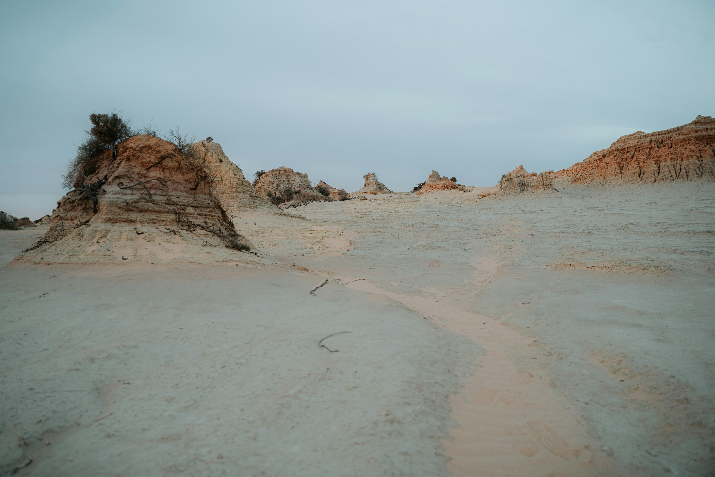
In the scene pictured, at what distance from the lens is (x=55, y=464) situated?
1848 millimetres

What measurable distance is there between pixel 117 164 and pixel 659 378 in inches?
379

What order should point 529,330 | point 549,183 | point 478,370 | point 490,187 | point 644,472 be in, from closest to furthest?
point 644,472 → point 478,370 → point 529,330 → point 549,183 → point 490,187

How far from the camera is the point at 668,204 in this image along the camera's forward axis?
1549cm

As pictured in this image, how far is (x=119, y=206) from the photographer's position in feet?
22.0

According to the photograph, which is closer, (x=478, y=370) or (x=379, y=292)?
(x=478, y=370)

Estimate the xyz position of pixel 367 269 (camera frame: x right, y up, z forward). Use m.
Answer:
(0.26, -0.81, 8.52)

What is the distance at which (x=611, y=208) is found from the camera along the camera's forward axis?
1592 centimetres

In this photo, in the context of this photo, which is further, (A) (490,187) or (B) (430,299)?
(A) (490,187)

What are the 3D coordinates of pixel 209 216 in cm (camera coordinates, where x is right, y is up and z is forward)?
(-357, 53, 796)

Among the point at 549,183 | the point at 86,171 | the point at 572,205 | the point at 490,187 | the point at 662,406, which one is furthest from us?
the point at 490,187

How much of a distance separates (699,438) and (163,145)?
9432mm

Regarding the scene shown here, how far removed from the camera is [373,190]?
1596 inches

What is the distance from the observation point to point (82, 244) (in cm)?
628

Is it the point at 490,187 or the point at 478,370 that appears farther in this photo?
the point at 490,187

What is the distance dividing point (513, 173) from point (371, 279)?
21.4m

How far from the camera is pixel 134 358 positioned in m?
3.01

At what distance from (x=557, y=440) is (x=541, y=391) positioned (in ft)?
2.34

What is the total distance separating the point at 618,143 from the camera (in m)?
21.7

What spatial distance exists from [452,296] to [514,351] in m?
2.40

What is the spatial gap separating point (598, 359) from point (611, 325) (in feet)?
3.06

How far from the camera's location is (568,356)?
3723 mm

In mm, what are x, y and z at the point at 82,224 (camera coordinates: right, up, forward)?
(-5580, 286, 6680)
